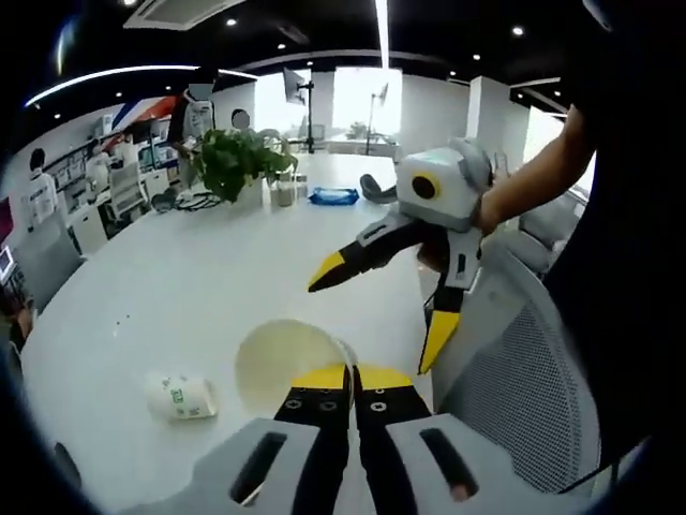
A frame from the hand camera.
Of the surface at (496, 351) and the blue packet at (334, 196), which has the smaller depth? Should be the surface at (496, 351).
Where along the depth axis is the surface at (258, 400), counting from the camera? (in centimeters) It's about 11 centimeters away.
Checking: how far is the surface at (422, 106) from my camera right now? (in centimeters) I'd estimate 433 centimeters.
